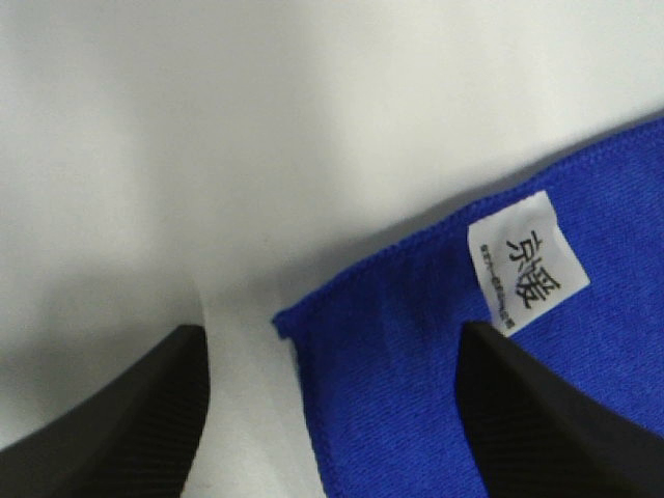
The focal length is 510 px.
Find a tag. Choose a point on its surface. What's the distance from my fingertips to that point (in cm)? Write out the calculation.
Where the fingertips would meet: pixel (329, 361), depth ≈ 12.1 cm
Tag: pixel (528, 265), depth ≈ 13.4 cm
Ahead = object depth − fingertip depth = 13.4 − 12.1 = 1.3 cm
Right of the fingertips ≈ 5.2 cm
Down from the fingertips ≈ -2.2 cm
Straight-line distance = √(ahead² + right² + down²) = √(1.3² + 5.2² + (-2.2)²) = 5.8 cm
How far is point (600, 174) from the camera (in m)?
0.144
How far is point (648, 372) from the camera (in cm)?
15.7
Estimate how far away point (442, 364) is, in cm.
14.0
